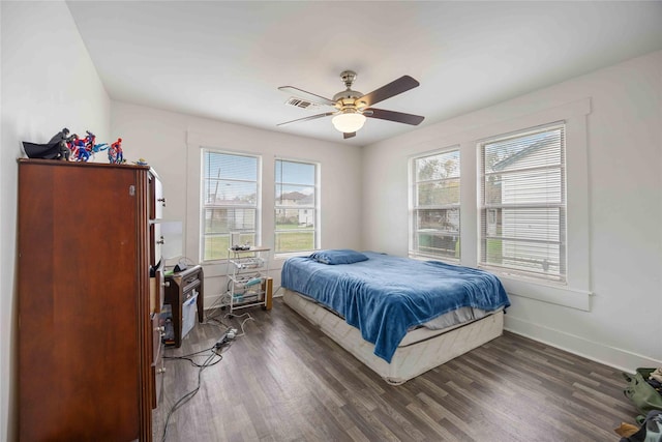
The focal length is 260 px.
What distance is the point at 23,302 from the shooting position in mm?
1247

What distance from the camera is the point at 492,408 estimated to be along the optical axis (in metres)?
1.84

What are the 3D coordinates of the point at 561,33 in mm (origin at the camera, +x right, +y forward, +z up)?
(1747, 1983, 1422)

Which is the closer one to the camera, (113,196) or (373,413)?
(113,196)

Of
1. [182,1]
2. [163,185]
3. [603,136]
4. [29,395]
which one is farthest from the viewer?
[163,185]

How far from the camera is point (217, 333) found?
296 cm

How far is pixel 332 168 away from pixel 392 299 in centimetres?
324

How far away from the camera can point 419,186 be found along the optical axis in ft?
14.1

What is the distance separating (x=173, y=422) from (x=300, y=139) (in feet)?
13.0

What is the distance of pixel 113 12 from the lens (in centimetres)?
179

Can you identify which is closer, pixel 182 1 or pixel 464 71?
pixel 182 1

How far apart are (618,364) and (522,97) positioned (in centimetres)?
281

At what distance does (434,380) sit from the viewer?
2.15m

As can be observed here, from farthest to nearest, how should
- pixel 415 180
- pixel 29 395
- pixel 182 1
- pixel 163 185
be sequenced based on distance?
pixel 415 180 > pixel 163 185 > pixel 182 1 > pixel 29 395

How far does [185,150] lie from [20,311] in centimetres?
279

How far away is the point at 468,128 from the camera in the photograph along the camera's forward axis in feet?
11.6

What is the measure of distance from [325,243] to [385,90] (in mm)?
3195

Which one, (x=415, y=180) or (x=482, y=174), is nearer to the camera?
(x=482, y=174)

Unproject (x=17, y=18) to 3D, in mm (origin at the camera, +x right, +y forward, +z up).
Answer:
(-1508, 1255, 974)

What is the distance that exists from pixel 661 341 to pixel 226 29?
14.1 feet

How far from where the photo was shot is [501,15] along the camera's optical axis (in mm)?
1806

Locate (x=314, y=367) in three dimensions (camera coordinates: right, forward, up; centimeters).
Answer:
(-14, 230, -130)

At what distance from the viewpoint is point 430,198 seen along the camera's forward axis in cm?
413
